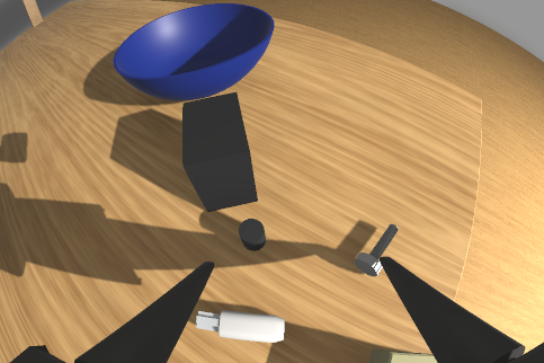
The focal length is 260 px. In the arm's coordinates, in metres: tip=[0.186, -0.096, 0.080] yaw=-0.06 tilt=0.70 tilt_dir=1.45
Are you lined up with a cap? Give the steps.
Cap: at (252, 235)
Going straight down, the gripper lands at: (295, 271)
Gap right in the image ≈ -0.028 m
Gap up in the image ≈ 0.020 m
Image right, in the arm's axes = (cos(yaw), sin(yaw)) = (cos(-0.06), sin(-0.06)) = (0.998, -0.060)
Image up, in the arm's axes = (-sin(yaw), cos(yaw)) = (0.060, 0.998)
Move = gap right × image right + gap up × image up = -0.028 × (0.998, -0.060) + 0.020 × (0.060, 0.998) = (-0.027, 0.022) m
New position = tip + move = (0.186, -0.096) + (-0.027, 0.022) = (0.159, -0.074) m
Distance to move = √((-0.027)² + 0.022²) = 0.035 m
Lined up (within 0.02 m)? 0.035 ≥ 0.02, so no
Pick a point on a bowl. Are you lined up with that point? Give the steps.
Bowl: at (195, 50)
Going straight down, the gripper lands at: (295, 271)
Gap right in the image ≈ -0.131 m
Gap up in the image ≈ 0.273 m
Image right, in the arm's axes = (cos(yaw), sin(yaw)) = (cos(-0.06), sin(-0.06)) = (0.998, -0.060)
Image up, in the arm's axes = (-sin(yaw), cos(yaw)) = (0.060, 0.998)
Move = gap right × image right + gap up × image up = -0.131 × (0.998, -0.060) + 0.273 × (0.060, 0.998) = (-0.114, 0.280) m
New position = tip + move = (0.186, -0.096) + (-0.114, 0.280) = (0.072, 0.184) m
Distance to move = √((-0.114)² + 0.280²) = 0.302 m
Lined up (within 0.02 m)? 0.302 ≥ 0.02, so no
